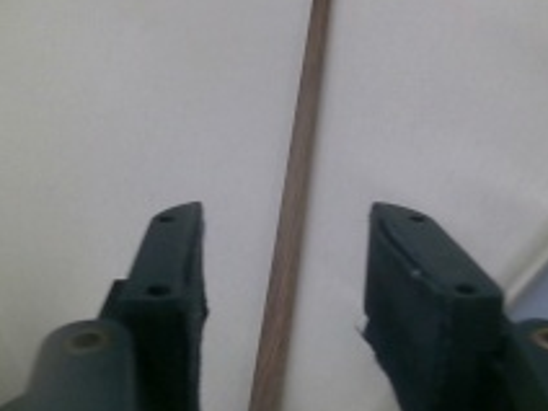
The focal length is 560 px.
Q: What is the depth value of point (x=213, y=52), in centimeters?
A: about 21.9 centimeters
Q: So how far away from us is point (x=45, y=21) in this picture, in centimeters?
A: about 27.7 centimeters
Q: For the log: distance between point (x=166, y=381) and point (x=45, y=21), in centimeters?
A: about 25.4 centimeters
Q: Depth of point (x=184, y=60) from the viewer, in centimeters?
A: about 22.4 centimeters
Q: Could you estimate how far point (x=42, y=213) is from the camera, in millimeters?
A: about 215 millimeters
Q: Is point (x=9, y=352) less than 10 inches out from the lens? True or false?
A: true
